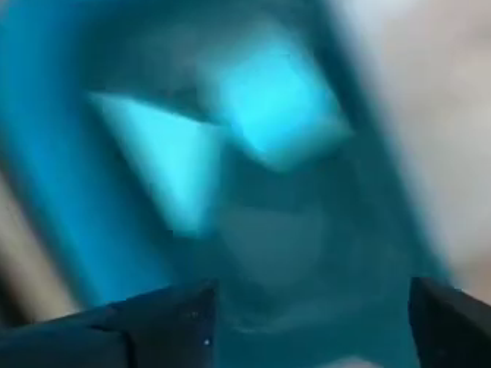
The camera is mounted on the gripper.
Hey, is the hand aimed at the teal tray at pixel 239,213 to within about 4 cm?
Yes.
